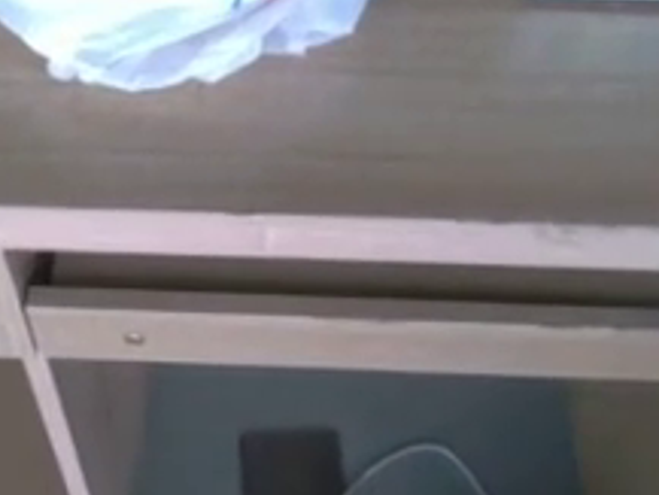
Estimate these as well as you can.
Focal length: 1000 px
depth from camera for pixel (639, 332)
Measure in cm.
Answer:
53.6 cm.
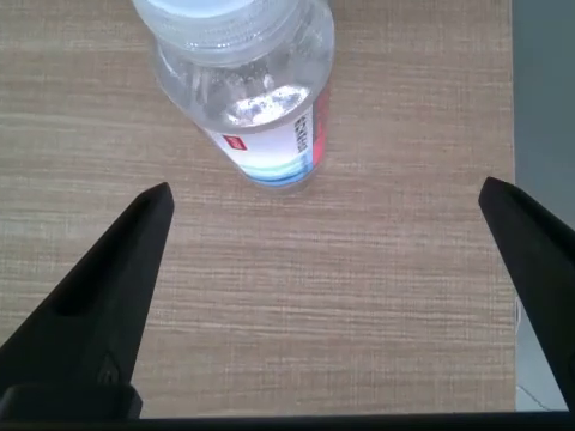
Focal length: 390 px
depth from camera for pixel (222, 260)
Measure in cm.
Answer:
27.0 cm.
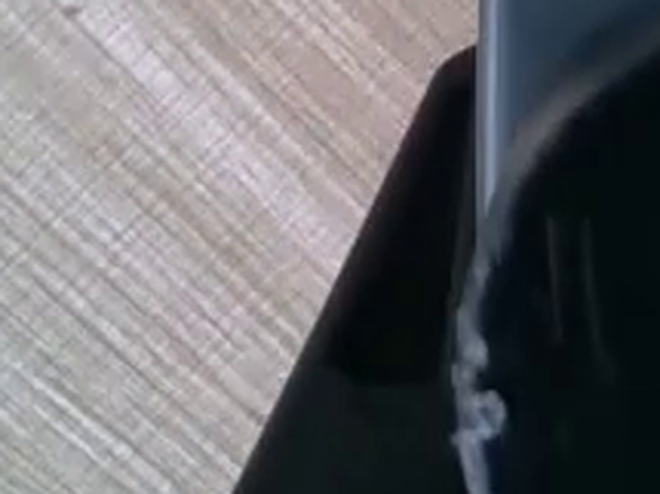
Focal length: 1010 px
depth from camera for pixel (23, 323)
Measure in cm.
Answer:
21.5 cm.
